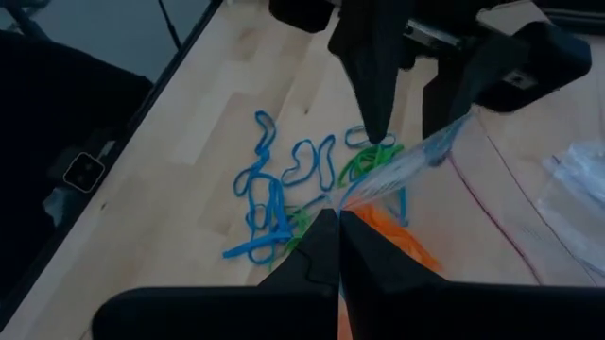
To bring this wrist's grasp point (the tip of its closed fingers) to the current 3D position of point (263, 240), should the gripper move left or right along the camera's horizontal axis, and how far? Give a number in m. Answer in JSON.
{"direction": "left", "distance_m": 0.059}

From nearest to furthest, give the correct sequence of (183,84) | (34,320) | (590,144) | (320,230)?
(320,230) → (34,320) → (590,144) → (183,84)

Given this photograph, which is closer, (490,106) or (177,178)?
(490,106)

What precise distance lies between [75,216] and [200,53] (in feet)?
1.046

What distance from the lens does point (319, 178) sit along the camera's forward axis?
0.391 m

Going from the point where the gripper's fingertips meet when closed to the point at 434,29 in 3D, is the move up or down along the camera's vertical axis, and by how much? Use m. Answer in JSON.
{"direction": "up", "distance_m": 0.104}

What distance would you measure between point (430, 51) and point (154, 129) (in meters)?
0.402

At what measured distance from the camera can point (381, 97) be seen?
15.6 cm

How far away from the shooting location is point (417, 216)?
356 millimetres

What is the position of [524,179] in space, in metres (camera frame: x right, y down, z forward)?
(0.261, 0.010, 0.363)

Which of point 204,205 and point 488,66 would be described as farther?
point 204,205

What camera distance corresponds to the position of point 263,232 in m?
0.363

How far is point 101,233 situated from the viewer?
0.386m

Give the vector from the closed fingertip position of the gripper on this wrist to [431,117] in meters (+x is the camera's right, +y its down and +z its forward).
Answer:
(0.063, -0.050, 0.070)

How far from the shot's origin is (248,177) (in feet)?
1.322

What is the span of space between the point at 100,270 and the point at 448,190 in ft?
1.399

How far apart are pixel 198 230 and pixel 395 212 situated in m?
0.237

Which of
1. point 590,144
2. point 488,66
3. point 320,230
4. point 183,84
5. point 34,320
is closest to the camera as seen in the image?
point 320,230

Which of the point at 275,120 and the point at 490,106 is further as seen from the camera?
the point at 275,120

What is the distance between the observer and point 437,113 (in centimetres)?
17.5

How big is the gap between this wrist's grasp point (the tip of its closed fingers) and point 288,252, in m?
0.255

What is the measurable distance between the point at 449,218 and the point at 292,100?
10.48 inches

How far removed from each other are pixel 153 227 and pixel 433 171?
0.356m

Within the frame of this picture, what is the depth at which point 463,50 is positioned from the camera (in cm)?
18.1

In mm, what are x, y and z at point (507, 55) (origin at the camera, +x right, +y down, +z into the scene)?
(112, -64, 168)

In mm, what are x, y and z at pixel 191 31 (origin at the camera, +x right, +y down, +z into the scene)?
(-211, -259, 566)

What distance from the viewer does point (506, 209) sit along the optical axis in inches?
13.75
